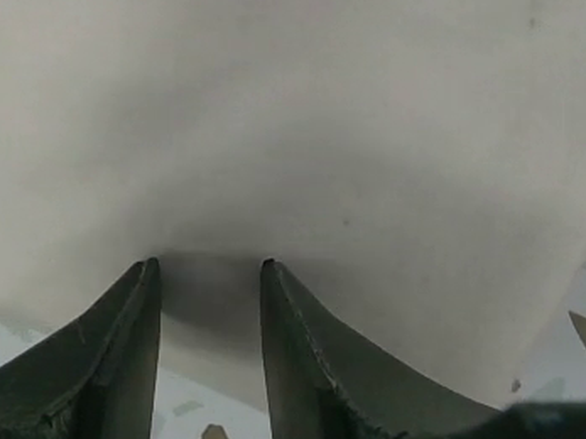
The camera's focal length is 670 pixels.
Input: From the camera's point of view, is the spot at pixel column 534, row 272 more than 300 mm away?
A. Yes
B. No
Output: B
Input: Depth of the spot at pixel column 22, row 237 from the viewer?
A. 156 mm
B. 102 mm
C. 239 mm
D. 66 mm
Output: A
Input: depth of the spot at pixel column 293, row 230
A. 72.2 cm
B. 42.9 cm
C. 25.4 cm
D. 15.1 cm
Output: D
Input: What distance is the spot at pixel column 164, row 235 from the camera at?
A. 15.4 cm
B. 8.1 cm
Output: A
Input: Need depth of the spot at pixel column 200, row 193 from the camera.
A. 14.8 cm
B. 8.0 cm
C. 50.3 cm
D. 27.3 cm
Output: A
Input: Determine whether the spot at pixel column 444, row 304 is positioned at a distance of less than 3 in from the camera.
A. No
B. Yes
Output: A
